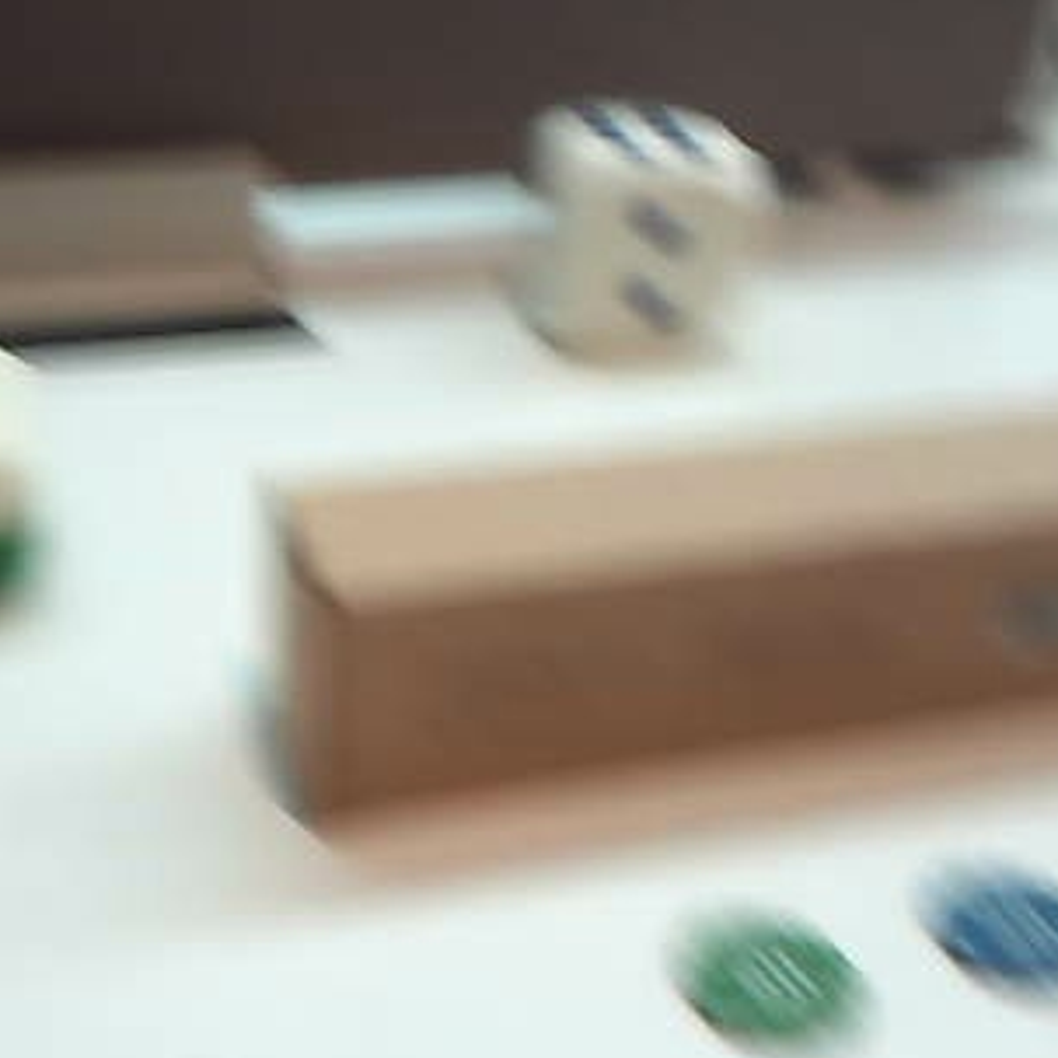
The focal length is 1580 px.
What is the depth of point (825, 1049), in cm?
32.3
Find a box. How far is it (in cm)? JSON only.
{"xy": [490, 623], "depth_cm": 36.6}
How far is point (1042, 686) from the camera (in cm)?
42.3
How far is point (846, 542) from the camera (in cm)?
38.2
